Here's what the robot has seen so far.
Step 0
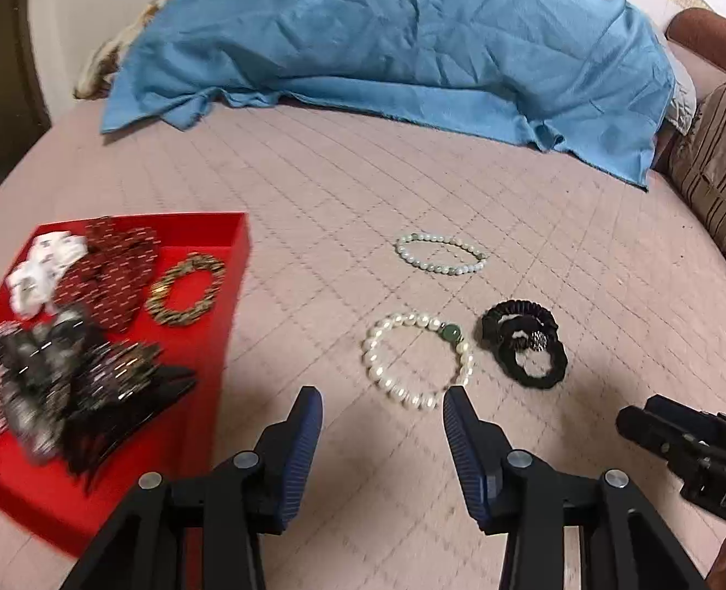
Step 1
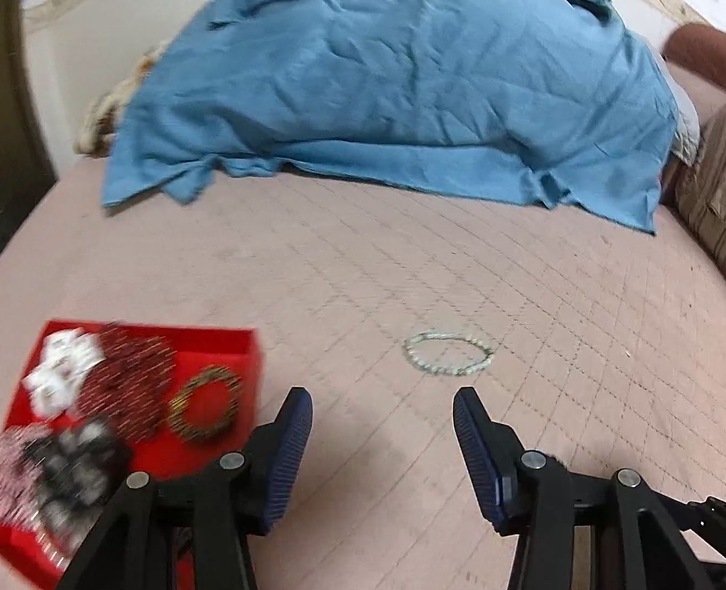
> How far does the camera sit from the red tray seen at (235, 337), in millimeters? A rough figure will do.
About 236 millimetres.
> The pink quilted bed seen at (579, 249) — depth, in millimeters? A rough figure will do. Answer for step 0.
About 292 millimetres.
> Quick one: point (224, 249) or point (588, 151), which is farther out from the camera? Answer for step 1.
Point (588, 151).
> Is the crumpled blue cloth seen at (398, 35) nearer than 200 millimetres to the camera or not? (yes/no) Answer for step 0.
No.
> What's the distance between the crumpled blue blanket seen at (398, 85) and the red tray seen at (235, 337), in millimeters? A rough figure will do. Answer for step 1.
About 376 millimetres.
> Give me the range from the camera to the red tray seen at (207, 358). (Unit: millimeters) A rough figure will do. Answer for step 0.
About 161 millimetres.
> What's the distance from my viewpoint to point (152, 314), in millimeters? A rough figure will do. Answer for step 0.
About 192 millimetres.
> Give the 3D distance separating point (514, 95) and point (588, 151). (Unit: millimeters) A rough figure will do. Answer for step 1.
About 185 millimetres.
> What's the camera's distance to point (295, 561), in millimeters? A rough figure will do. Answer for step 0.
About 124 millimetres.
